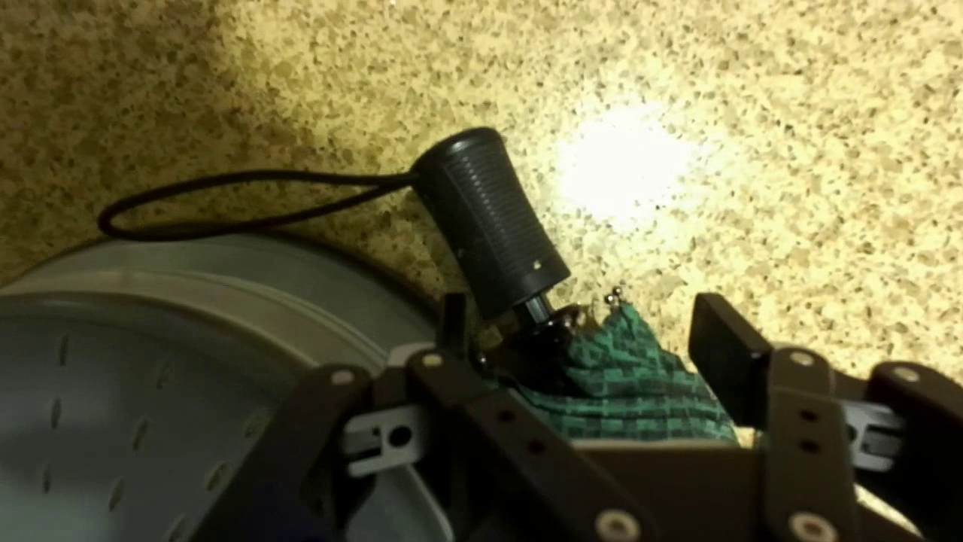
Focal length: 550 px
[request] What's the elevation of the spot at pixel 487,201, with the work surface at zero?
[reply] 4.2 cm
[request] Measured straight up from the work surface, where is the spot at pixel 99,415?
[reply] 8.2 cm
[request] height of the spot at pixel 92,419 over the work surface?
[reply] 8.2 cm
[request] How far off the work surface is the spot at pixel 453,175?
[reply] 4.3 cm
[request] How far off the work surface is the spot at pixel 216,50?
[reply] 0.0 cm
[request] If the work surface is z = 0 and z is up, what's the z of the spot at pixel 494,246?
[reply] 4.2 cm
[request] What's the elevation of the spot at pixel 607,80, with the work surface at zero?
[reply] 0.0 cm
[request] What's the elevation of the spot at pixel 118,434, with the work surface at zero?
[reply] 8.2 cm
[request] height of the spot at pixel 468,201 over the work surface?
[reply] 4.2 cm
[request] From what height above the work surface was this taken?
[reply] 20.9 cm
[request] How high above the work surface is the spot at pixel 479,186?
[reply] 4.2 cm
